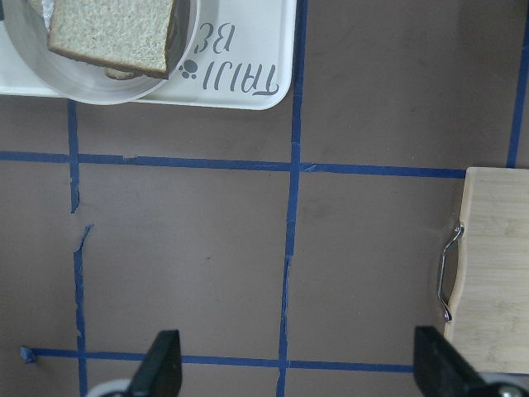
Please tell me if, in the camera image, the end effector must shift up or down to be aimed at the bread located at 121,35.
up
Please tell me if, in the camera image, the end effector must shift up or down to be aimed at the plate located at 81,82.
up
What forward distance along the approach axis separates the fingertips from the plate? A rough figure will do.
26 cm
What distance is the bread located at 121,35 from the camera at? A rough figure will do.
33 cm
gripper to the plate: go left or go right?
left
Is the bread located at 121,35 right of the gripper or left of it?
left
